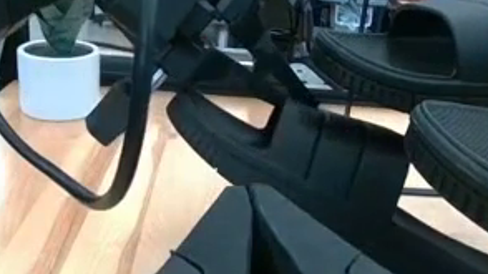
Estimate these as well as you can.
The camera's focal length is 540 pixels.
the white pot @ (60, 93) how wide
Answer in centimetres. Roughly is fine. 9 centimetres.
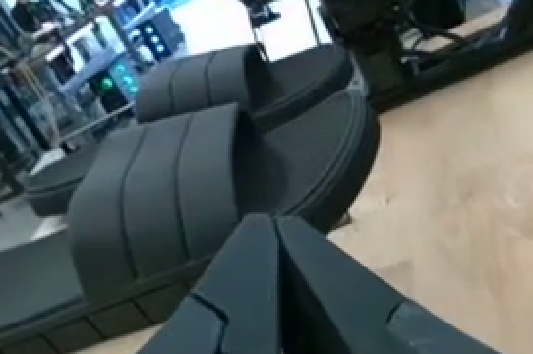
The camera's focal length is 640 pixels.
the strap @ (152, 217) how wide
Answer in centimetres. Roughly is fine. 7 centimetres.
